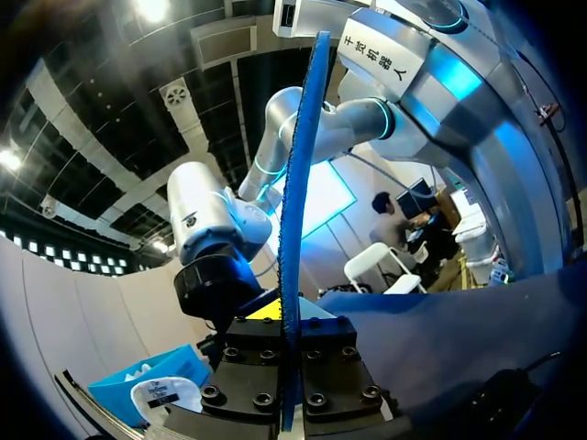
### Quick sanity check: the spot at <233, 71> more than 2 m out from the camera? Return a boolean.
true

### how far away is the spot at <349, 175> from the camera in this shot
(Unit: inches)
approximately 95.8 in

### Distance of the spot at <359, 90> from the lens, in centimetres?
approximately 44.9 cm

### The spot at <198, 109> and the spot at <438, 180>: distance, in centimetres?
approximately 431.2 cm

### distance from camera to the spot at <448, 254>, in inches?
approximately 68.0 in

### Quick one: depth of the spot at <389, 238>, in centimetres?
approximately 181.6 cm

